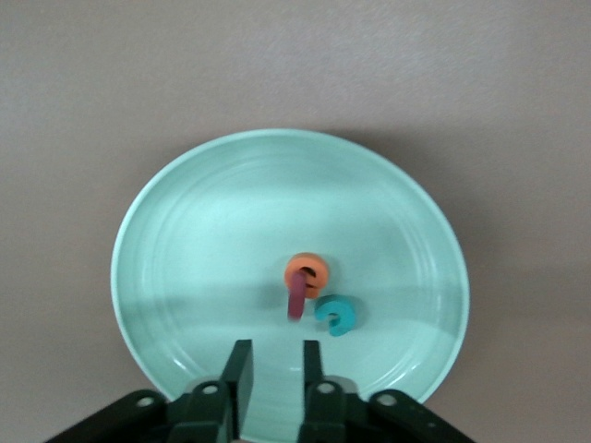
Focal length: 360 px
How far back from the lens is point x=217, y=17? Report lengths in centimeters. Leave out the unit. 17.7
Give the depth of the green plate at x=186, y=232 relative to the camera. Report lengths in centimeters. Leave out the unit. 20.6
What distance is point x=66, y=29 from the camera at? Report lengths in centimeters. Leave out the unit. 18.5
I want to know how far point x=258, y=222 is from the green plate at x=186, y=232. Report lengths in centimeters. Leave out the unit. 4.2
